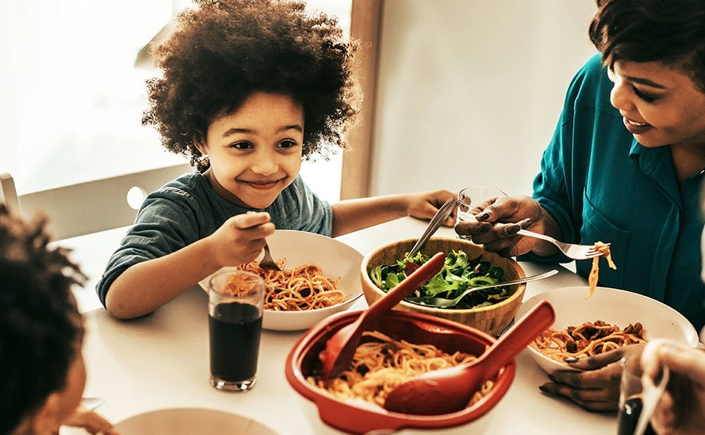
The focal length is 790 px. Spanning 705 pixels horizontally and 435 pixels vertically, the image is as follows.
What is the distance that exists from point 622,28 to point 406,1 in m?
2.04

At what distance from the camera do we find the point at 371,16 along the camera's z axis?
11.5 ft

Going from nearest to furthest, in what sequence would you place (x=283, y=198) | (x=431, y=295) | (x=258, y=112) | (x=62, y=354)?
(x=62, y=354)
(x=431, y=295)
(x=258, y=112)
(x=283, y=198)

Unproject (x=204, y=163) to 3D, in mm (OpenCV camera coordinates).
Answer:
(-374, -136, 1996)

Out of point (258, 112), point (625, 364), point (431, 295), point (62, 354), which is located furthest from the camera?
point (258, 112)

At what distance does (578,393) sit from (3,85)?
94.2 inches

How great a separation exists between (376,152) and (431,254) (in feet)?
7.03

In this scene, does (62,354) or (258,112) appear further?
(258,112)

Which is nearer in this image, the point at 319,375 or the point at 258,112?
the point at 319,375

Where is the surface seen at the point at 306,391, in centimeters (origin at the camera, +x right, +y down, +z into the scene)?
(-6, 24, 108)

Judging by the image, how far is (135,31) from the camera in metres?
3.19

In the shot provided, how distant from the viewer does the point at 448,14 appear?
3344 millimetres

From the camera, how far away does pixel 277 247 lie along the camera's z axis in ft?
5.88

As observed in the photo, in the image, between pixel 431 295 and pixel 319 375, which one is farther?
pixel 431 295

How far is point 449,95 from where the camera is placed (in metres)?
3.43

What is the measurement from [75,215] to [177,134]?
37 cm

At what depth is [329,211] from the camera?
2211 mm

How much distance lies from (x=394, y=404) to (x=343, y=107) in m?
1.09

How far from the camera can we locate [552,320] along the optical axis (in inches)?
47.1

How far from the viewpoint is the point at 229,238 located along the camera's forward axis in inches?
56.9

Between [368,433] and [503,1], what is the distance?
8.23 feet

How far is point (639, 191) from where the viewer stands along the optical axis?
1871 mm

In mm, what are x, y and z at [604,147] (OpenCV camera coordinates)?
(621, -174, 1956)
